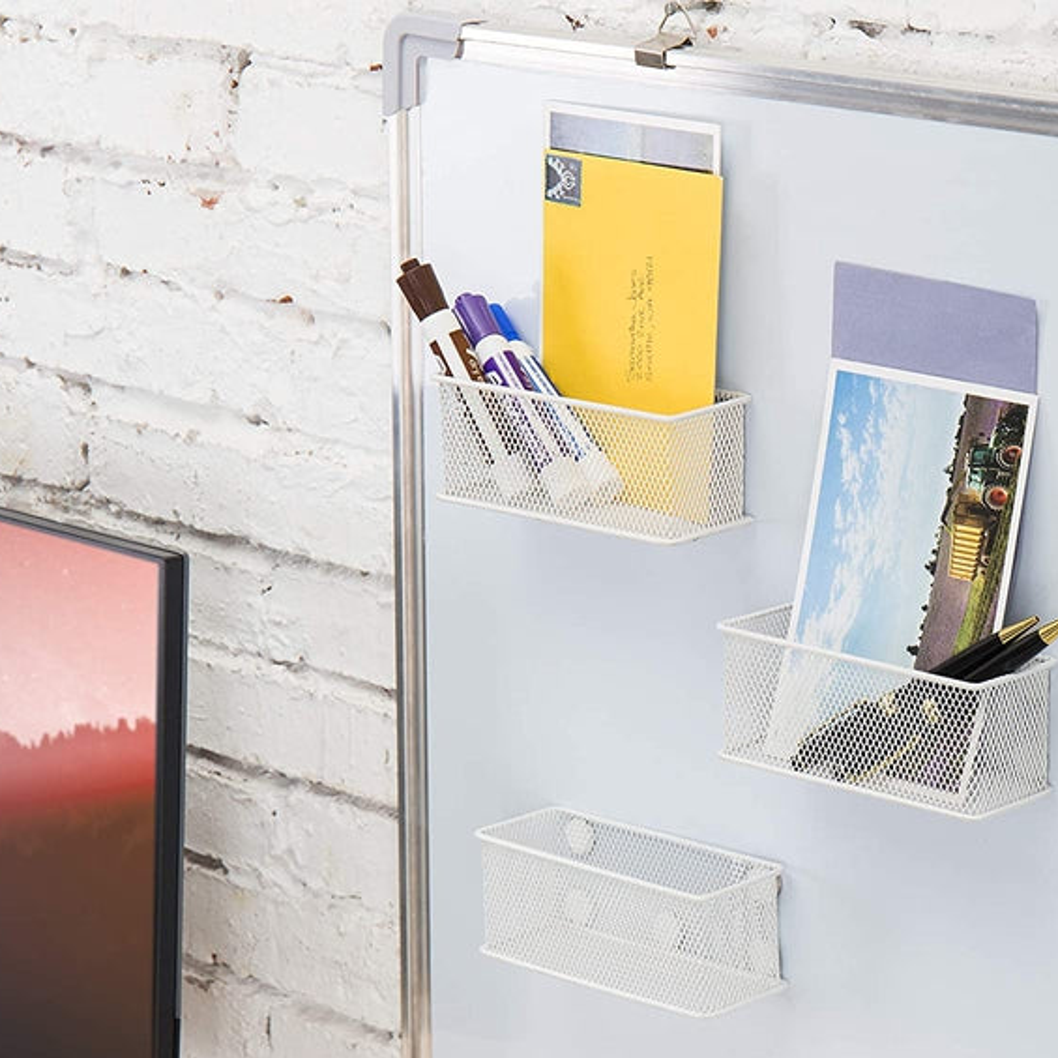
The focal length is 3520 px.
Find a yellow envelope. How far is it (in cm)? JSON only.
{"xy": [631, 296], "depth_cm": 172.2}
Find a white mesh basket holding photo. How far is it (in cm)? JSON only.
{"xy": [882, 721], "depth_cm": 162.8}
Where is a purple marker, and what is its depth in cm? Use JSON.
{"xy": [521, 411], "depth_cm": 172.0}
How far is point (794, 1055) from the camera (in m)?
1.764
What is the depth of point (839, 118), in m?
1.643
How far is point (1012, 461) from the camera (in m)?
1.618
